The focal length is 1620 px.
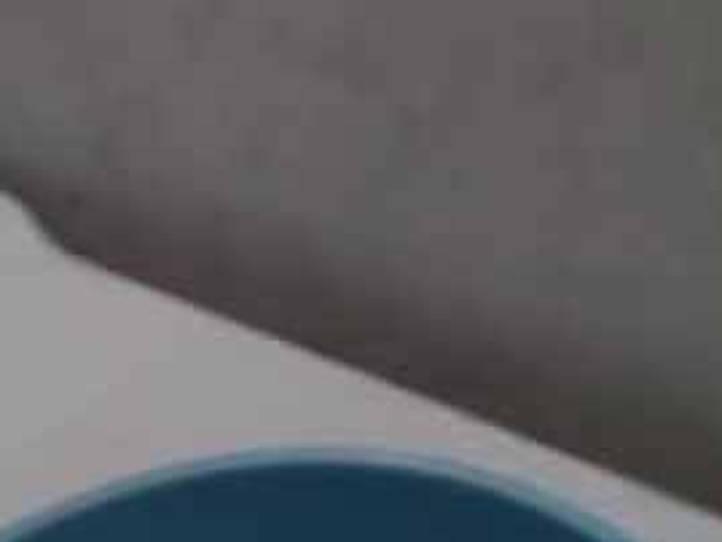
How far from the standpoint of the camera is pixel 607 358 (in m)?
0.585

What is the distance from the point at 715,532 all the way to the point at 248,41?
0.795 ft

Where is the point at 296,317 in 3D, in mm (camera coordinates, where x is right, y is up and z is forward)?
(-25, -19, 652)

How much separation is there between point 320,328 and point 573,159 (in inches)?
5.64

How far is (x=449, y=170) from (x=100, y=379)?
0.472 ft

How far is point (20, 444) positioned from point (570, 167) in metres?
0.205

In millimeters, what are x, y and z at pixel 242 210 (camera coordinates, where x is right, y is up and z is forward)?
(-46, 24, 642)

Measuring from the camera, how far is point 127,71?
0.639 m

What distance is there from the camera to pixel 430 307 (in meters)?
0.616

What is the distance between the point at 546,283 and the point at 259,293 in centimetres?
13.0

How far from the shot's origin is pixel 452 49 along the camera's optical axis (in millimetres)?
558

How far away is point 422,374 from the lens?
0.633 m

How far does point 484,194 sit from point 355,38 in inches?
2.85

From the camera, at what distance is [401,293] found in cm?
62.0

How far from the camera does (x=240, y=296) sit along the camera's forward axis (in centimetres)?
66.2

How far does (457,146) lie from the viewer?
0.575 m

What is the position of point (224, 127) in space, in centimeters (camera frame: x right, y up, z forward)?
(-5.3, 5.5, 62.8)

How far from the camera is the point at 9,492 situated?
0.529 meters
